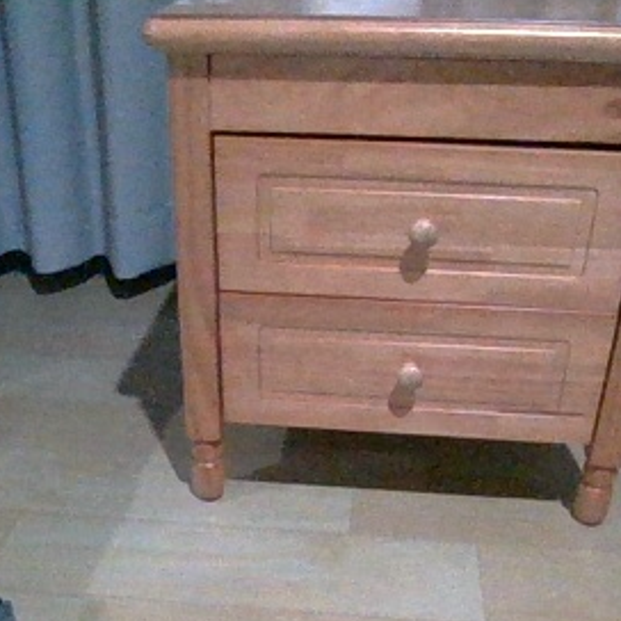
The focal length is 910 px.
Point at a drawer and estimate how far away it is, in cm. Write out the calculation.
Pixel: (320, 218)
Opposite edges: (424, 299), (433, 144)
Apparent span = √((433 − 424)² + (299 − 144)²) = 155 px
Actual span ≈ 13.0 cm
Depth = focal length × actual span ÷ apparent span = 910 × 13.0 ÷ 155 = 76.3 cm
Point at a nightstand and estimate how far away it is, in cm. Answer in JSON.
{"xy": [437, 181], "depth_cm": 74.8}
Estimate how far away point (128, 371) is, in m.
1.226
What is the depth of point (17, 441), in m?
1.072
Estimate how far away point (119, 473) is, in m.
1.017
